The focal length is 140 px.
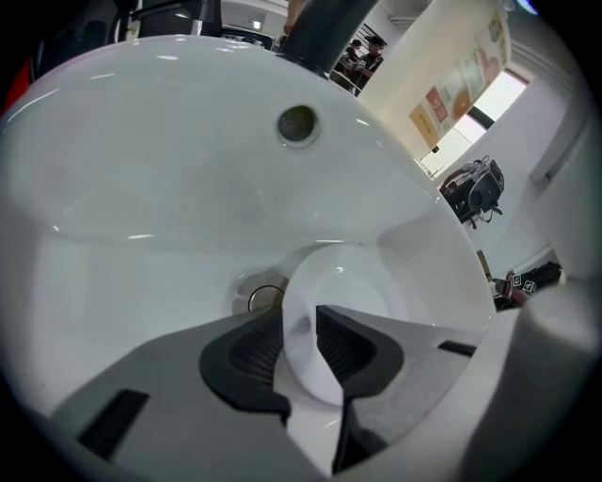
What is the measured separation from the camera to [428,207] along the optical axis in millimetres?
162

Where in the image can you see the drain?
[261,296]

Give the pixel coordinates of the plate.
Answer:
(350, 281)
